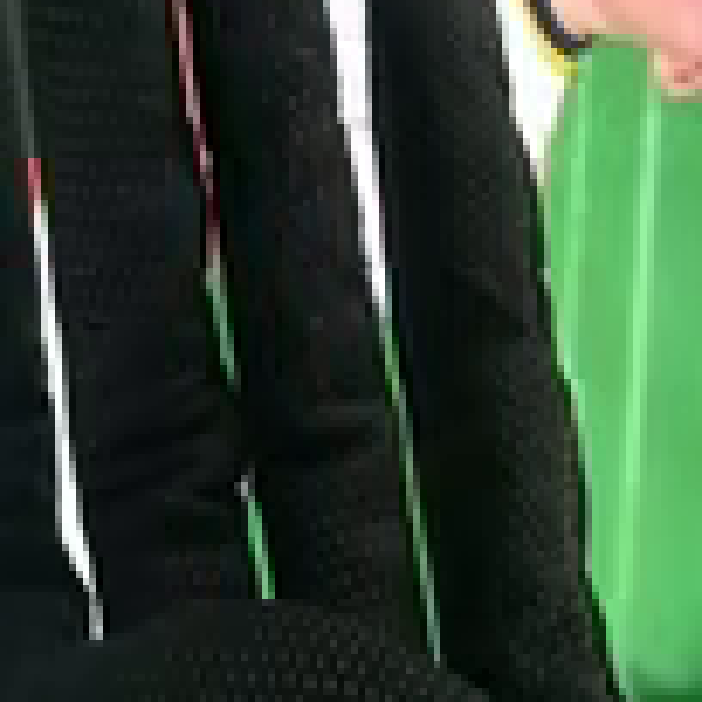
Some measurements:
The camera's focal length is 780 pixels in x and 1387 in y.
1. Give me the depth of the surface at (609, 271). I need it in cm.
I'd estimate 133.7 centimeters.
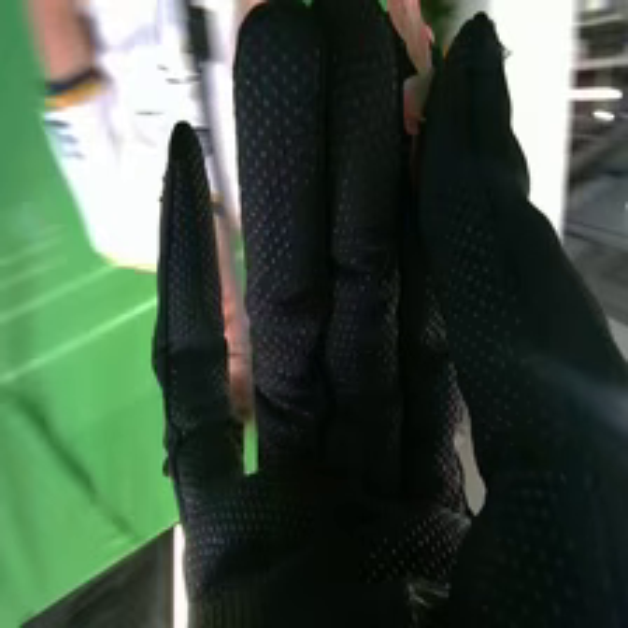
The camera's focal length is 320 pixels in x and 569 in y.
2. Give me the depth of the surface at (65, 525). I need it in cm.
I'd estimate 122.3 centimeters.
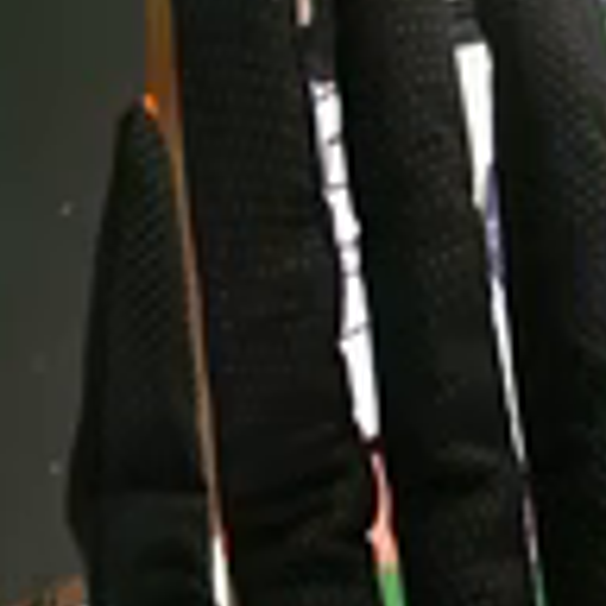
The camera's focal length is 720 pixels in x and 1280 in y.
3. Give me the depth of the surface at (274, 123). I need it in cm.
I'd estimate 8.7 centimeters.
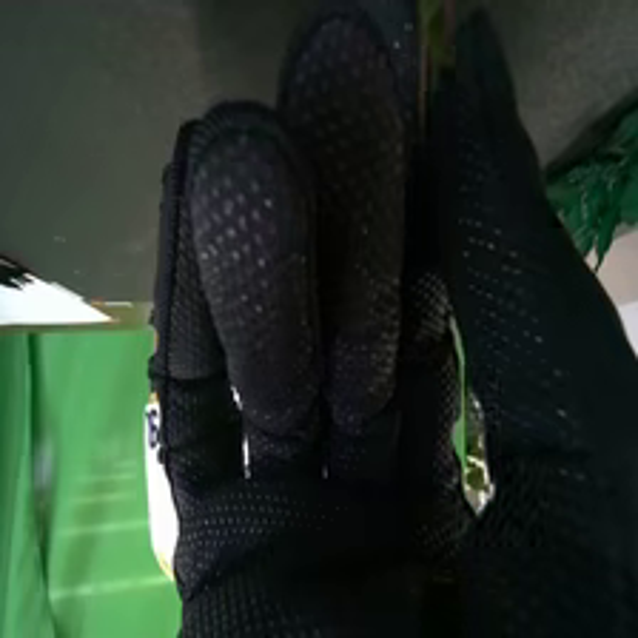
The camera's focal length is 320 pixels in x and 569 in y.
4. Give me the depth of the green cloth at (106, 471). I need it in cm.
I'd estimate 105.9 centimeters.
